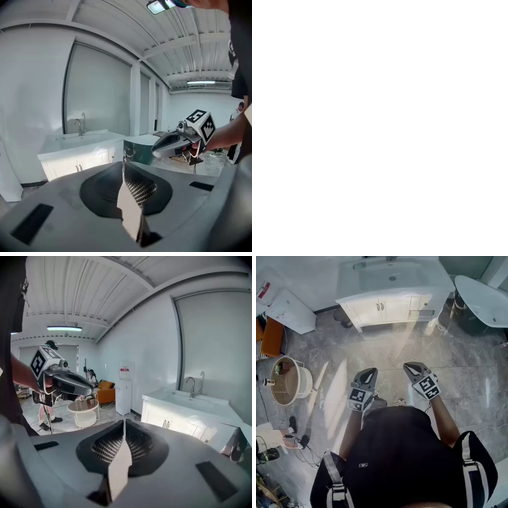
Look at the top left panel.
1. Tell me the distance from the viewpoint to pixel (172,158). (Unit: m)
approx. 1.729 m
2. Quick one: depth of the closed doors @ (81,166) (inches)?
approx. 25.6 in
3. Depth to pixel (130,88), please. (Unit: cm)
approx. 187.7 cm
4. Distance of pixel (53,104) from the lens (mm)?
approx. 711 mm
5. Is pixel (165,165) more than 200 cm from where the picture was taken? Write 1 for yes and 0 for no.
0
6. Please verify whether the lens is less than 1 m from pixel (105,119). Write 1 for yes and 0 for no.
0
